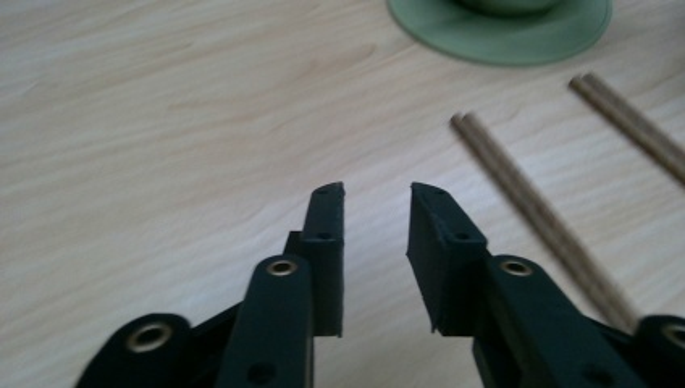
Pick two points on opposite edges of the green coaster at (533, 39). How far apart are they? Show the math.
True span ≈ 12.9 cm
Opposite edges: (409, 33), (601, 33)
Apparent span = 601 − 409 = 192 px
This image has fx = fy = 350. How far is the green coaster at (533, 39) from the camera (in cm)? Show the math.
Depth = focal length × true span ÷ apparent span = 350 × 12.9 ÷ 192 = 23.5 cm
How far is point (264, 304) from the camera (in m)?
0.06
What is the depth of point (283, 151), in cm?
19.9
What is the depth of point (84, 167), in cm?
20.0
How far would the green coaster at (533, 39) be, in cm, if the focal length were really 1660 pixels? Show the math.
Depth = focal length × true span ÷ apparent span = 1660 × 12.9 ÷ 192 = 111.5 cm
